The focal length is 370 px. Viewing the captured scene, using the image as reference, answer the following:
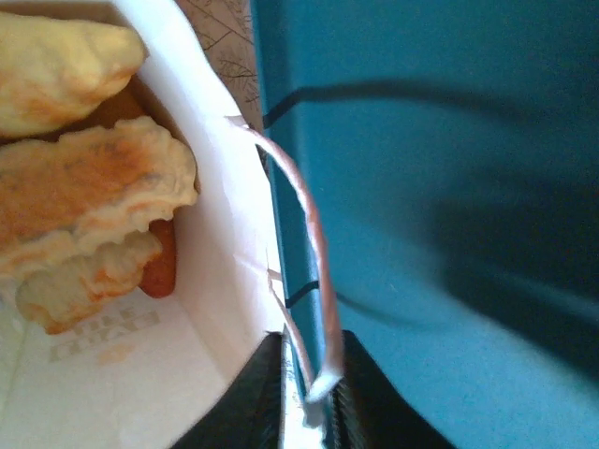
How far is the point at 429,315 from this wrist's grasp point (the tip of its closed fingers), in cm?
3.7

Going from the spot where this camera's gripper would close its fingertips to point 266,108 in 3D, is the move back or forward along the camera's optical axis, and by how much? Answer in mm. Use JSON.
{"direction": "forward", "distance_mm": 27}

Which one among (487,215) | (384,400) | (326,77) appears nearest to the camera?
(384,400)

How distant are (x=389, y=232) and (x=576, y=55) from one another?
6.0 centimetres

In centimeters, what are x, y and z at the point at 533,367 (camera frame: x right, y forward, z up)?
(5.5, 8.5, -3.3)

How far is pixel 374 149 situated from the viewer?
10.4cm

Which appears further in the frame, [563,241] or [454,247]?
[454,247]

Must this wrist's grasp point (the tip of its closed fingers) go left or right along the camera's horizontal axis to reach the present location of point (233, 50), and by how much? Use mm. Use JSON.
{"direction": "left", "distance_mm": 31}

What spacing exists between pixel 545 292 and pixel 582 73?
0.144 ft

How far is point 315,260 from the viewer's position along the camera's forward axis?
0.14 meters

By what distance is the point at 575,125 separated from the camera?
0.07 meters

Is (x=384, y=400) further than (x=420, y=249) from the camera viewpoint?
No

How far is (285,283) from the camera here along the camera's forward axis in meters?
0.14

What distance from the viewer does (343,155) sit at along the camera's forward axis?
11.4cm

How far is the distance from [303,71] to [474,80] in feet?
0.19

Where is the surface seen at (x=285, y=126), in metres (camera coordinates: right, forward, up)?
(-0.005, 0.126, 0.035)

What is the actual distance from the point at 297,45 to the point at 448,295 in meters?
0.09

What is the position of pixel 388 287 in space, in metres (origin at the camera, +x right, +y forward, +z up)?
(0.028, 0.116, -0.019)

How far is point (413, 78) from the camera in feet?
0.29

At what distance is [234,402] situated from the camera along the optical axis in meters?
0.06

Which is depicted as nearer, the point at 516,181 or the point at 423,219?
the point at 516,181

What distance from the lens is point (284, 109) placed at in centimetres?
12.5

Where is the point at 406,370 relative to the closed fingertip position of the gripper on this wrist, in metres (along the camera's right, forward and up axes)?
(0.033, 0.025, -0.016)

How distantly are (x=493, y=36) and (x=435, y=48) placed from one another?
1.3cm

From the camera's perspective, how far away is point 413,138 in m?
0.09

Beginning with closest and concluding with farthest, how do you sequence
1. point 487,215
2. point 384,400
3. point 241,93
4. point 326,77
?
1. point 384,400
2. point 487,215
3. point 326,77
4. point 241,93

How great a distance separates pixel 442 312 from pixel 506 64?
64 mm
